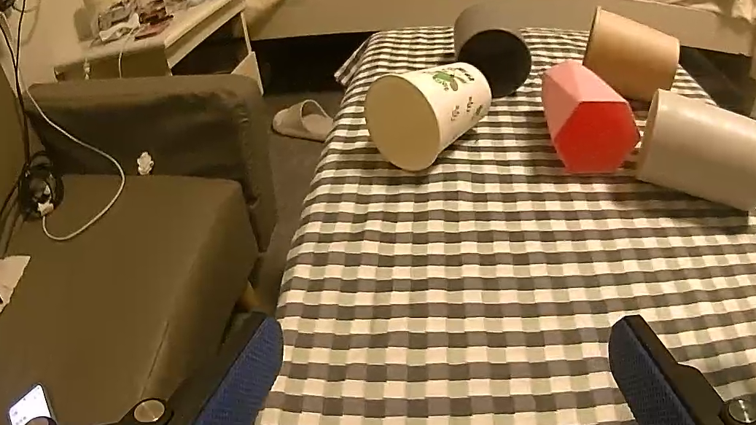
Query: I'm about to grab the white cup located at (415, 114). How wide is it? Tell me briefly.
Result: Roughly 6.1cm.
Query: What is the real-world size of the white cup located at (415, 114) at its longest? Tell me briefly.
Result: Probably 9.3cm.
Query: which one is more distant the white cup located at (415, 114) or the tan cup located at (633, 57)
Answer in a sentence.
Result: It would be the tan cup.
